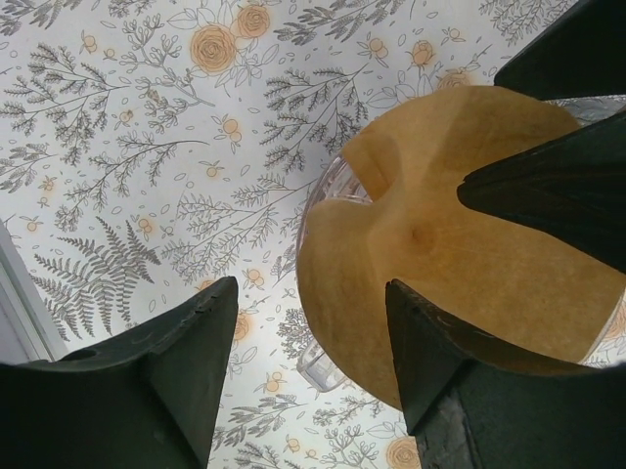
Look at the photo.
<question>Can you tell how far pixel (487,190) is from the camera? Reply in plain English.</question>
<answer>In this image, the depth of pixel (487,190) is roughly 0.119 m.</answer>
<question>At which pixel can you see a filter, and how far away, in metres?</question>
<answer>(440,254), 0.149 m</answer>
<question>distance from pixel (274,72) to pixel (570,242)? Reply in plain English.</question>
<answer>Going straight from pixel (274,72) to pixel (570,242) covers 0.273 m.</answer>
